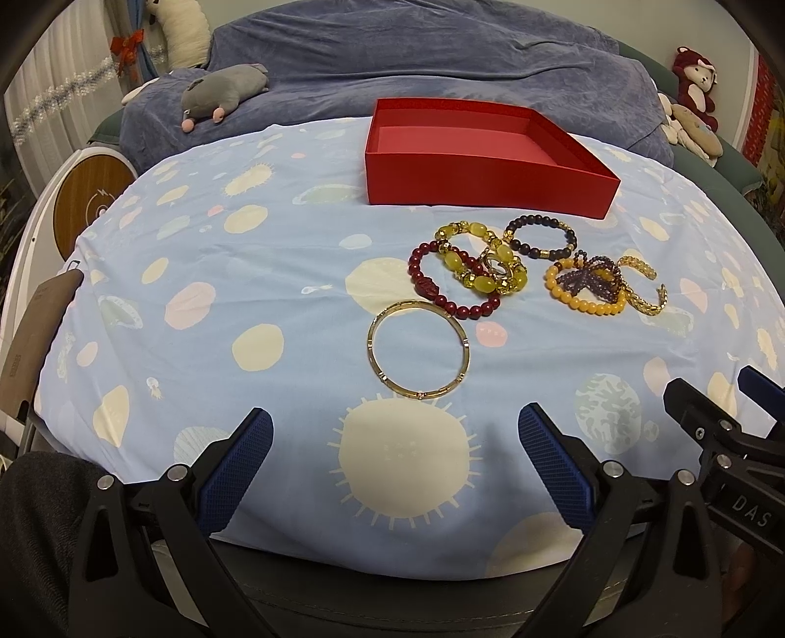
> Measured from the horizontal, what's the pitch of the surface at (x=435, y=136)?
1°
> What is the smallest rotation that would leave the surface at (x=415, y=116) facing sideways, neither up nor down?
4°
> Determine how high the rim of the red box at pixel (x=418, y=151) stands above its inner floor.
4.7 cm
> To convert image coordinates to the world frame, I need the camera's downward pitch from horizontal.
53°
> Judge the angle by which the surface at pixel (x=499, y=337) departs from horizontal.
0°
